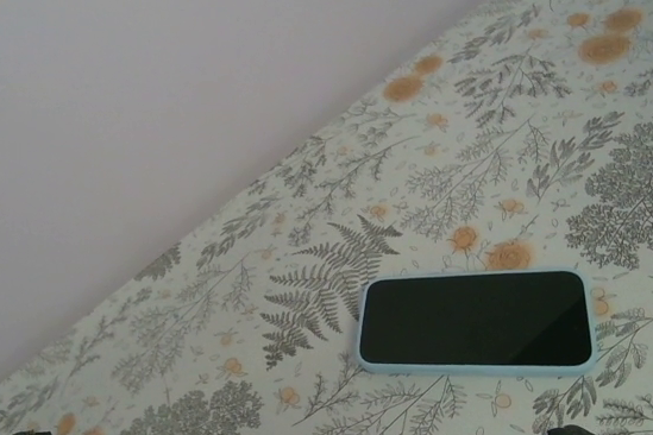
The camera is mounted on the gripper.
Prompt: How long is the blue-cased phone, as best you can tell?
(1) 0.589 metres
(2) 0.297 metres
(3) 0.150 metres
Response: (3) 0.150 metres

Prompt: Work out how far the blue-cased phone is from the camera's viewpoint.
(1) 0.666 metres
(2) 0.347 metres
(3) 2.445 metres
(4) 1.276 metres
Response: (2) 0.347 metres

